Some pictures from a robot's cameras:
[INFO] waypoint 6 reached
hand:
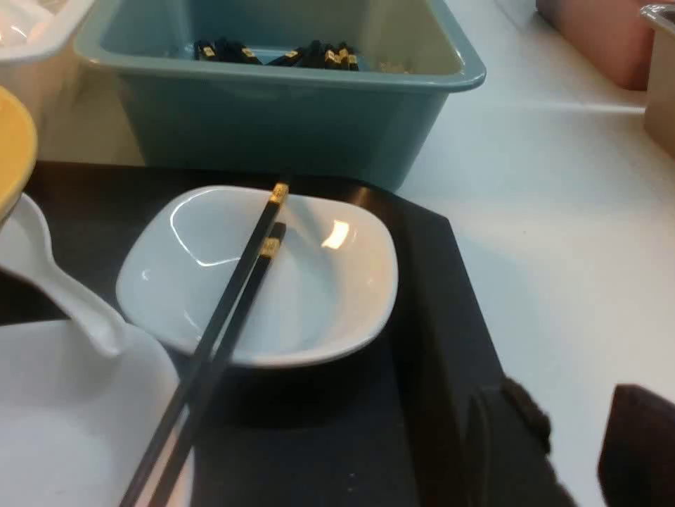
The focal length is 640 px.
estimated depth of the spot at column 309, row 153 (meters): 0.399
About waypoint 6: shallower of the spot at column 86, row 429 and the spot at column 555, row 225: spot at column 86, row 429
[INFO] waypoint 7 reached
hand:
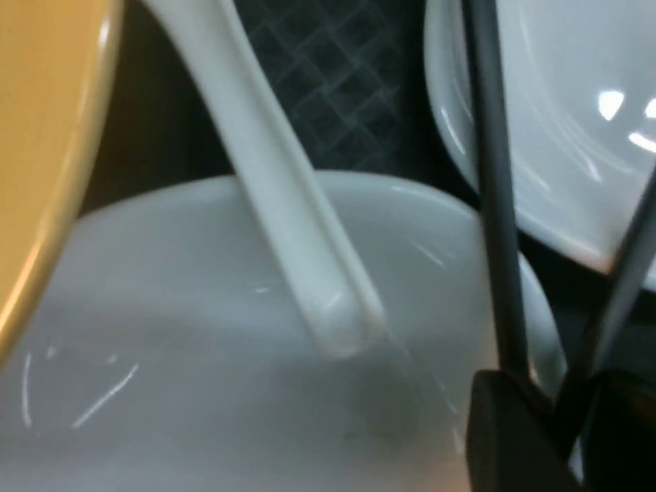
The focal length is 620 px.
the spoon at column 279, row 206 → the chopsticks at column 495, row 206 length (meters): 0.045
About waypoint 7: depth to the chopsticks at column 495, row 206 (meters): 0.129
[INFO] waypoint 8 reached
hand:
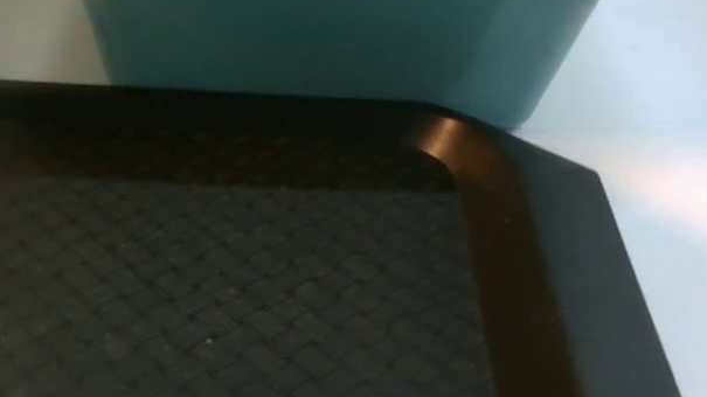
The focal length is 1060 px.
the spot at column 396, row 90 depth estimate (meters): 0.411
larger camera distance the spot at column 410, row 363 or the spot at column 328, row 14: spot at column 328, row 14
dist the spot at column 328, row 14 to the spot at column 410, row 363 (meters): 0.134
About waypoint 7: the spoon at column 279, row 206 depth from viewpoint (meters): 0.130
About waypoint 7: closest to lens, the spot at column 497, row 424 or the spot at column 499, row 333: spot at column 497, row 424
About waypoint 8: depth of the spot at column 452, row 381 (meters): 0.301
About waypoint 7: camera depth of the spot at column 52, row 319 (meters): 0.145
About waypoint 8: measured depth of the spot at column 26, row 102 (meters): 0.392
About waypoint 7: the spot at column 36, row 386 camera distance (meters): 0.147
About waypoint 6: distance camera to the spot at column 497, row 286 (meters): 0.350
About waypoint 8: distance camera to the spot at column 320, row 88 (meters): 0.410
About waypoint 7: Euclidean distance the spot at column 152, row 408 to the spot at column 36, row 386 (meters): 0.027
